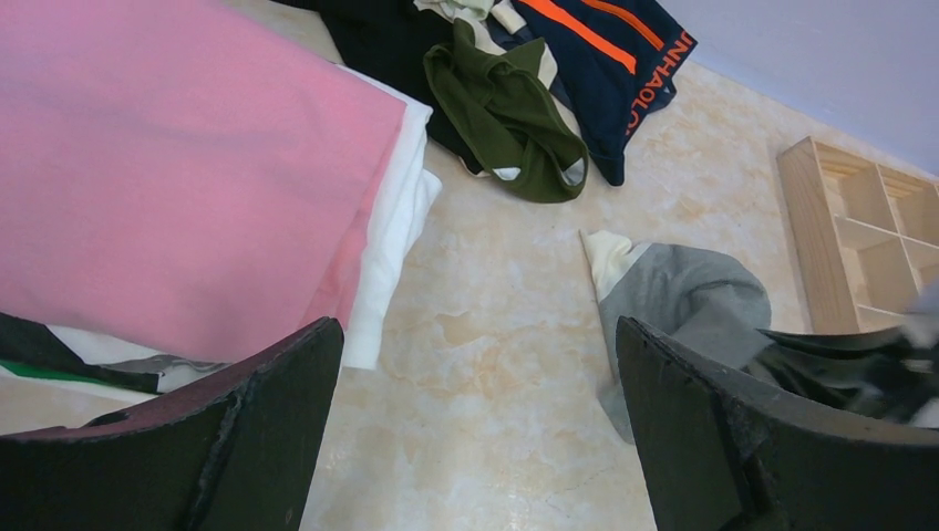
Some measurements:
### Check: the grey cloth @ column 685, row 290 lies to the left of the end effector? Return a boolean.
False

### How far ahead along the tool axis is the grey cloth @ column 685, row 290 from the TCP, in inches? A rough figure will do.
Around 8 inches to go.

